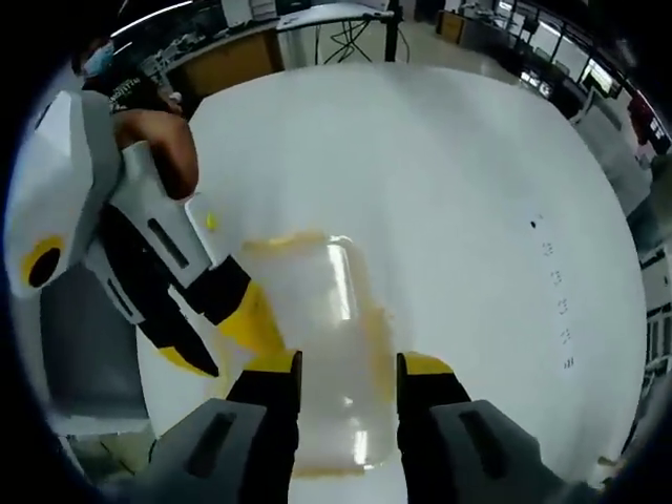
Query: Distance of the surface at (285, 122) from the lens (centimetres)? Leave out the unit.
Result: 30.8
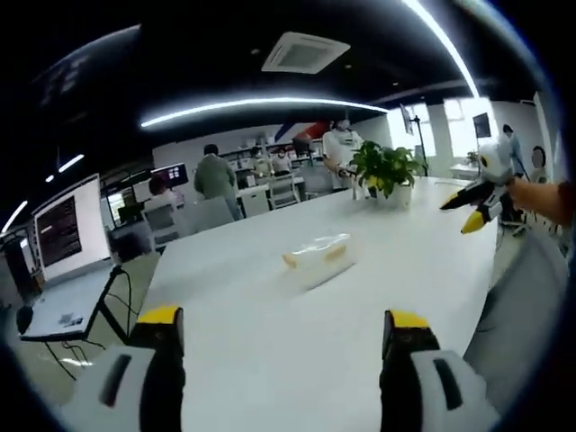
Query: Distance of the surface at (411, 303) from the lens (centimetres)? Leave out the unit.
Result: 27.0
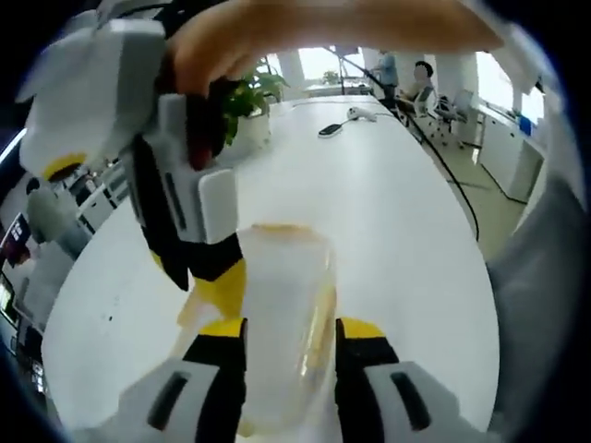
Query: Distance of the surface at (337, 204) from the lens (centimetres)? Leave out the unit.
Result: 31.0
